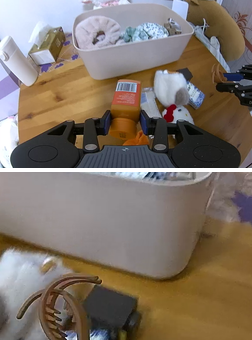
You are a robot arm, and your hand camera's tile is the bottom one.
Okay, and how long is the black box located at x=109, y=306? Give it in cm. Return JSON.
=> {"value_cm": 4.6}
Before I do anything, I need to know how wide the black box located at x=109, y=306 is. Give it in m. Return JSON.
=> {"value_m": 0.033}
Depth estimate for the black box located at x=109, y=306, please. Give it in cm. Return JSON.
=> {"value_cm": 24.7}
